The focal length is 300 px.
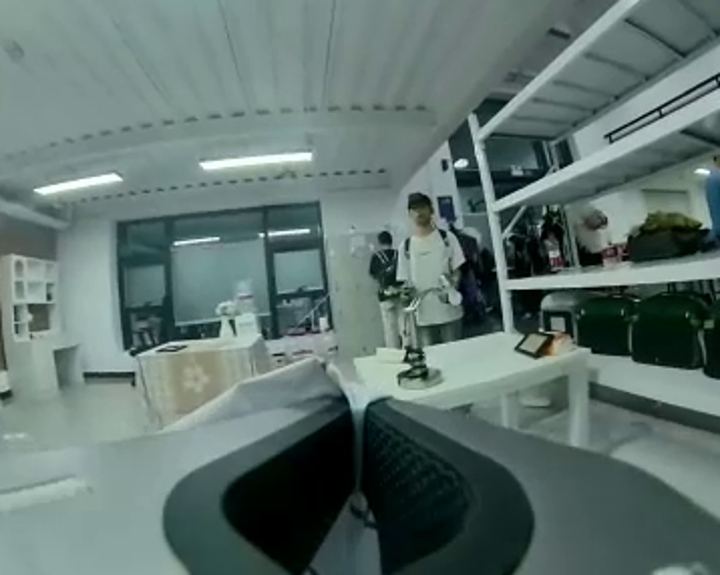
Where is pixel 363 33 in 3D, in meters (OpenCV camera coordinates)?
(0.014, -1.590, 1.486)

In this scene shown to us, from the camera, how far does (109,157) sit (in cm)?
233.7

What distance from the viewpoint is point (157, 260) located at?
3573mm

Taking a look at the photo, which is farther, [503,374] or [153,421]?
[153,421]

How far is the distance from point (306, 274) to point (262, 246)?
704 mm

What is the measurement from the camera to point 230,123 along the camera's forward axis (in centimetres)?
217.6

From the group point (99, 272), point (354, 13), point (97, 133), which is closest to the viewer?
point (354, 13)

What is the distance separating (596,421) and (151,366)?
94.37 inches

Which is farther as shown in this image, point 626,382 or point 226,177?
point 226,177

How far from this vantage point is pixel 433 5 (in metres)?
1.27

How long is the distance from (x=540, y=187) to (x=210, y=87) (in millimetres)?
2236

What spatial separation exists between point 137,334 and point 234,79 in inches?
135.17

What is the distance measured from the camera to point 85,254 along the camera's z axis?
3215mm

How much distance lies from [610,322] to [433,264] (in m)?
1.10

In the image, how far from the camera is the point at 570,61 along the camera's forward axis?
0.68 m

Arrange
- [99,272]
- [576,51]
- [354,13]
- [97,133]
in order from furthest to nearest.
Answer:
[99,272] > [97,133] > [354,13] > [576,51]

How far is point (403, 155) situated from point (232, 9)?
2.55 metres

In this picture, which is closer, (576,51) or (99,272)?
(576,51)

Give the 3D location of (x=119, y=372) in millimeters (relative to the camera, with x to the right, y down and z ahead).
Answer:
(-3093, 1204, 3317)

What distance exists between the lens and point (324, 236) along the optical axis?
392.7 cm

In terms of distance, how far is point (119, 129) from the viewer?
196.1 centimetres

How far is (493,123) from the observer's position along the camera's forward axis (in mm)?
1145

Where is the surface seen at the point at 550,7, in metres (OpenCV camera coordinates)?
(1.003, -1.415, 0.983)
